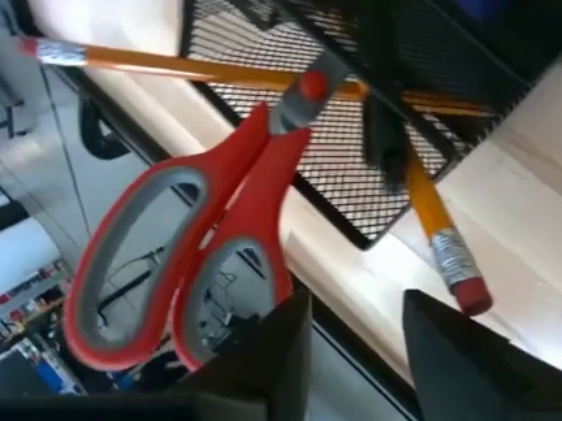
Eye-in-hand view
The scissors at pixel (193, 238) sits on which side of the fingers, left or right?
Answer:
left
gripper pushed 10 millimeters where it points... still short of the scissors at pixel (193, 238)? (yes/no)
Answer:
yes
